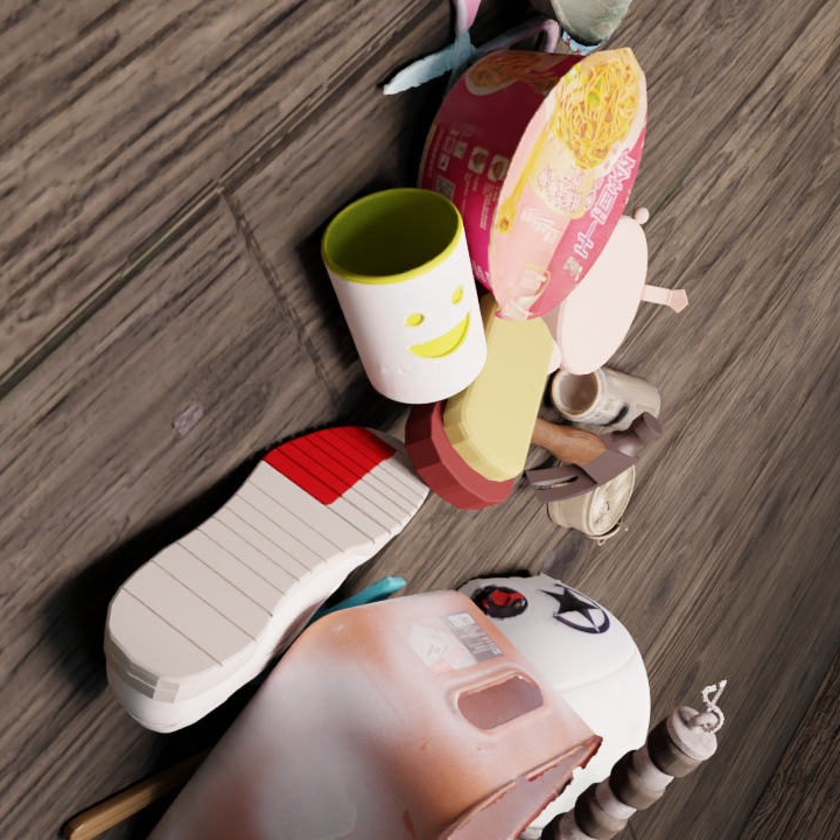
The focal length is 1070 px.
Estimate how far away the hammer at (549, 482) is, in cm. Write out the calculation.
Opposite edges: (405, 429), (657, 438)
Physical size parallel to the image plane ≈ 19.7 cm
Size in the image = √((657 − 405)² + (438 − 429)²) = 252 px
Distance from the camera = focal length × physical size ÷ size in the image = 1070 × 19.7 ÷ 252 = 83.6 cm
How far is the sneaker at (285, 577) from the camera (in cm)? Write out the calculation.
Opposite edges: (116, 698), (400, 444)
Physical size parallel to the image plane ≈ 23.1 cm
Size in the image = √((400 − 116)² + (698 − 444)²) = 381 px
Distance from the camera = focal length × physical size ÷ size in the image = 1070 × 23.1 ÷ 381 = 64.9 cm
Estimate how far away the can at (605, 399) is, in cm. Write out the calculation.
Opposite edges: (550, 399), (661, 399)
Physical size parallel to the image plane ≈ 10.0 cm
Size in the image = 661 − 550 = 111 px
Distance from the camera = focal length × physical size ÷ size in the image = 1070 × 10.0 ÷ 111 = 96.4 cm
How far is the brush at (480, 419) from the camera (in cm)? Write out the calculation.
Opposite edges: (543, 320), (435, 493)
Physical size parallel to the image plane ≈ 13.8 cm
Size in the image = √((543 − 435)² + (493 − 320)²) = 204 px
Distance from the camera = focal length × physical size ÷ size in the image = 1070 × 13.8 ÷ 204 = 72.4 cm
